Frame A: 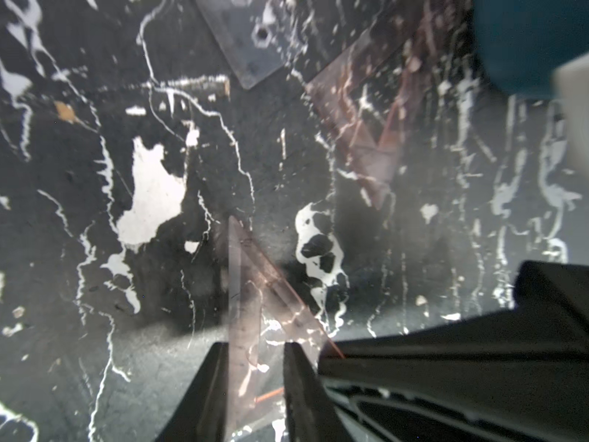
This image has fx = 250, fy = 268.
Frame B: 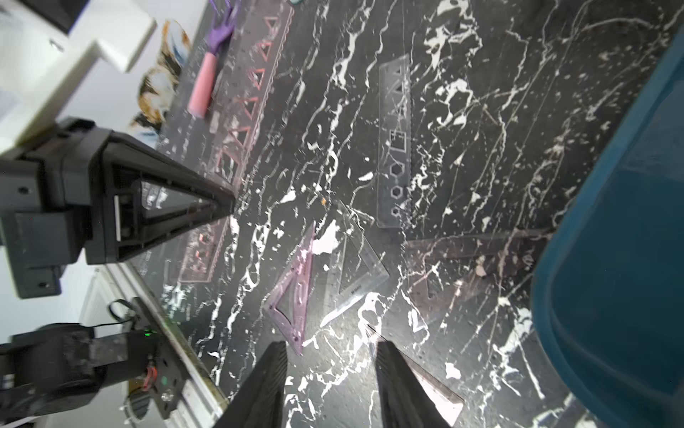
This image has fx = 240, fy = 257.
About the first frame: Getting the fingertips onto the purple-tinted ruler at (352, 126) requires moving 4.6 centimeters to the right, 7.0 centimeters up and 6.2 centimeters forward.
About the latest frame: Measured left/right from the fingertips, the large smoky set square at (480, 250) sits 11.3 centimeters to the right.
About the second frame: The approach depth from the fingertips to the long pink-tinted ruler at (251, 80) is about 35.5 centimeters.
